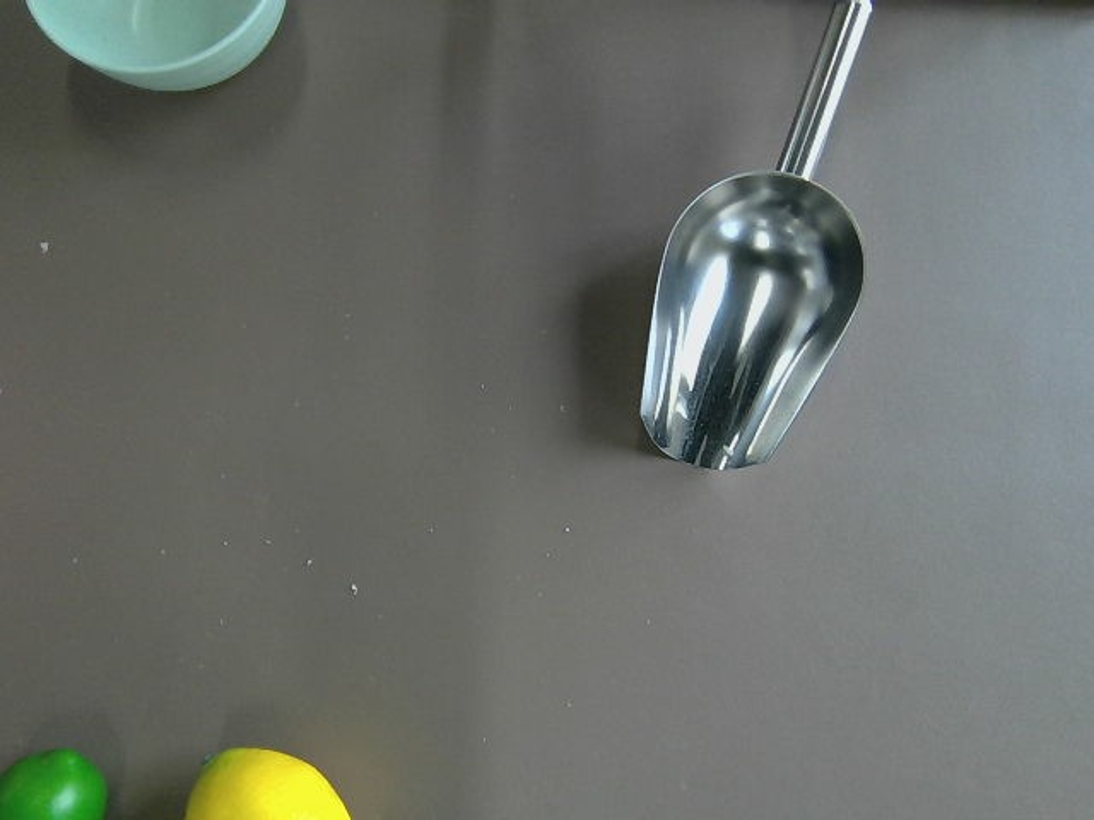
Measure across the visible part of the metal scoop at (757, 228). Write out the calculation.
Physical size ≈ 8.5 cm
Opposite edges: (682, 215), (860, 246)
Apparent size = √((860 - 682)² + (246 - 215)²) = 181 px
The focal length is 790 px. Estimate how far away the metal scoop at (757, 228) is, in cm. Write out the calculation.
Distance = focal length × physical size / apparent size = 790 × 8.5 / 181 = 37.1 cm
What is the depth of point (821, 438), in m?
0.408
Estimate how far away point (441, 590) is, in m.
0.403
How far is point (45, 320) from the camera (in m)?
0.428
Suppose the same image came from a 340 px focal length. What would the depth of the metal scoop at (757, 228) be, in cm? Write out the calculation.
Distance = focal length × physical size / apparent size = 340 × 8.5 / 181 = 16.0 cm
